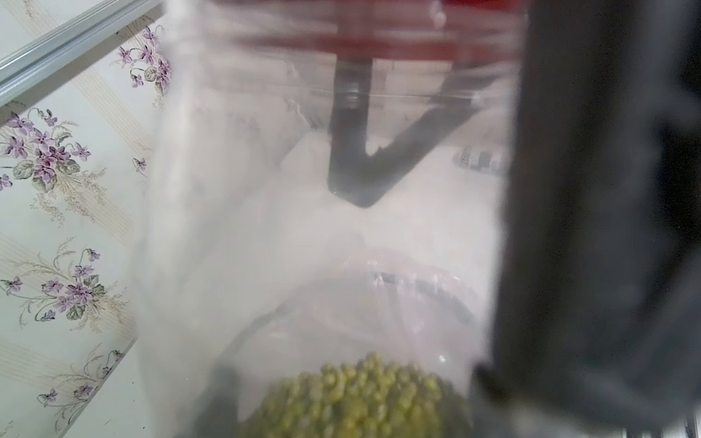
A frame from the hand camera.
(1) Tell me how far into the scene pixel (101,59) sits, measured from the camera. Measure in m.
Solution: 0.484
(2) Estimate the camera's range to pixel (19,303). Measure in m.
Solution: 0.450
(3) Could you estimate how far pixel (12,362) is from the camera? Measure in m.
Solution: 0.454
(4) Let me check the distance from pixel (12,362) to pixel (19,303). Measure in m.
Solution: 0.080
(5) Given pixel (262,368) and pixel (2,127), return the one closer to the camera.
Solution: pixel (262,368)
